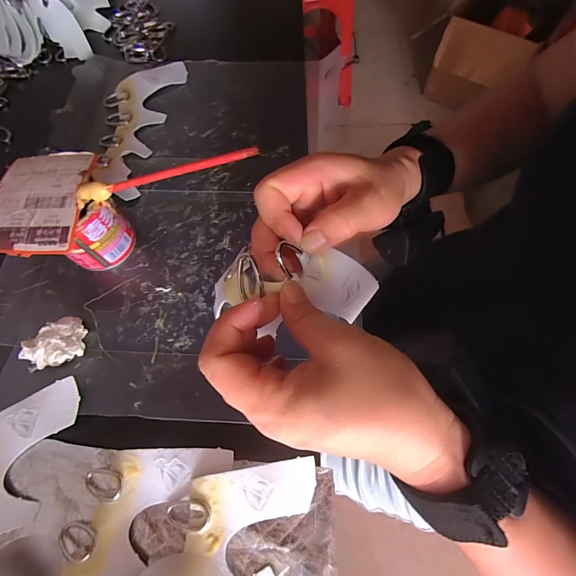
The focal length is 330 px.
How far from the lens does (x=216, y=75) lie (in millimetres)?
429

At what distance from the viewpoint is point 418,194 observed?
0.249m

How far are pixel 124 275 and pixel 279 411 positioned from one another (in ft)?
0.818

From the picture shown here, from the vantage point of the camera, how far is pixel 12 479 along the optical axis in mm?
260

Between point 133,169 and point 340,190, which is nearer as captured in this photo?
point 340,190

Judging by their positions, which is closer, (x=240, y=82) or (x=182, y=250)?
(x=182, y=250)

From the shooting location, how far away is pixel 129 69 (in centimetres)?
43.1

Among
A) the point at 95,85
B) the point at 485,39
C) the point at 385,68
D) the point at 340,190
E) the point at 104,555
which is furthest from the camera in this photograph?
the point at 385,68

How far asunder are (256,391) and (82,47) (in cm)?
54.7

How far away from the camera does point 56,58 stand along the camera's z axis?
0.450 metres

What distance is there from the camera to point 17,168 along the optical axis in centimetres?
28.8

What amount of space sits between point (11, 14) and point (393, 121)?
1283 mm

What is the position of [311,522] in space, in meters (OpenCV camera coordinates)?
(0.018, 0.173, 0.244)

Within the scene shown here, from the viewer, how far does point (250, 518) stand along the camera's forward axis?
0.240m

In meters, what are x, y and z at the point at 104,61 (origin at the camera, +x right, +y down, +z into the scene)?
(-0.243, -0.301, 0.440)

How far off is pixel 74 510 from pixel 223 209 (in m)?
0.285

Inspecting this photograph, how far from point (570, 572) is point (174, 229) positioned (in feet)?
1.183

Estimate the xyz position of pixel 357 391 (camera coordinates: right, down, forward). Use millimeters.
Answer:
(29, 43, 137)

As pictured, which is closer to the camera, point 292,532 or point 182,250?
point 292,532

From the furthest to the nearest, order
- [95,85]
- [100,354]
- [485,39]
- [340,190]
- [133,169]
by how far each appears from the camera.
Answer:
[485,39] → [95,85] → [133,169] → [100,354] → [340,190]

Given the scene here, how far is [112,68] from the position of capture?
434mm

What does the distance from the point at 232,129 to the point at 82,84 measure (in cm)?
20.2

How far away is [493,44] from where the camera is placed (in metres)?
1.174
